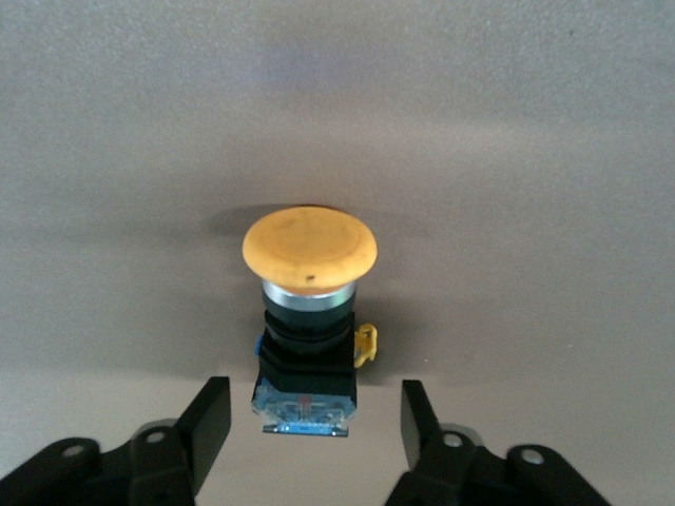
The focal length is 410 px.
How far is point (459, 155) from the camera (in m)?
0.125
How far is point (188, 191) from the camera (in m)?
0.134
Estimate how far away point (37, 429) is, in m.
0.200
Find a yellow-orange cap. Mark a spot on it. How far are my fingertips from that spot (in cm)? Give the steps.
Where the fingertips would meet: at (315, 412), depth ≈ 16.4 cm
Yellow-orange cap: at (310, 250), depth ≈ 11.1 cm
Forward = object depth - fingertip depth = 11.1 - 16.4 = -5.3 cm
Right of the fingertips ≈ 0.2 cm
Down from the fingertips ≈ -6.4 cm
Distance = √(forward² + right² + down²) = √((-5.3)² + 0.2² + (-6.4)²) = 8.3 cm
